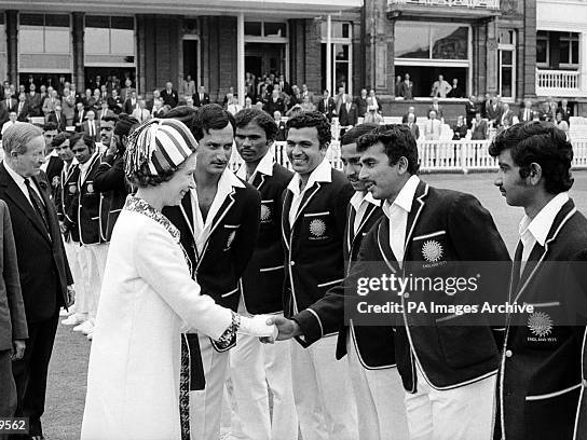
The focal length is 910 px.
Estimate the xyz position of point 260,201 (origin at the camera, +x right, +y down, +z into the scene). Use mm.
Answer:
(-192, -110, 5342)

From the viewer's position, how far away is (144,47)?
119 feet

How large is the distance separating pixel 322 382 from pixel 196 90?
31166 millimetres

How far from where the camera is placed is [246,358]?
5.69 metres

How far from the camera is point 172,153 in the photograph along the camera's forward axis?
3582 millimetres

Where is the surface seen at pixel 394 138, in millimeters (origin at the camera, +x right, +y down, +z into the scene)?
(478, -386, 4337)

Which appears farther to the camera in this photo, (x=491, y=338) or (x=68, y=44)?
(x=68, y=44)

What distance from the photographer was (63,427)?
6.27m

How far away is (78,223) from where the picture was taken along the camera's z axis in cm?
977

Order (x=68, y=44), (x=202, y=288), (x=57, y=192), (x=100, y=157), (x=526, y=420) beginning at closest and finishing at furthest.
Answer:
(x=526, y=420), (x=202, y=288), (x=100, y=157), (x=57, y=192), (x=68, y=44)

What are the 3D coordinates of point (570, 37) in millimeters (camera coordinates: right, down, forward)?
(14590, -9642, 48359)

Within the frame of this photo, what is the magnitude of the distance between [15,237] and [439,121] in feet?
93.2

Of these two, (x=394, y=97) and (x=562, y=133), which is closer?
(x=562, y=133)

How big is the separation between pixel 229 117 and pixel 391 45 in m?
36.2

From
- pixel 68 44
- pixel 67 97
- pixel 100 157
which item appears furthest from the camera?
pixel 68 44

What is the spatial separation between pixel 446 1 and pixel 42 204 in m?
37.4

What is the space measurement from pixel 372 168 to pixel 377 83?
36190 millimetres

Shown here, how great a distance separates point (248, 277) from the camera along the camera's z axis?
5.85 meters

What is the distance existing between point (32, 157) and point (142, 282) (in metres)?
2.64

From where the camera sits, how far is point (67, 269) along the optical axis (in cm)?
635

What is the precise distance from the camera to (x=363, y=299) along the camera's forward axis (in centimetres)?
464

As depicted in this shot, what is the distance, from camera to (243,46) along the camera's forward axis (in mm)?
36389

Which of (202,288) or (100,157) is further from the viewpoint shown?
(100,157)
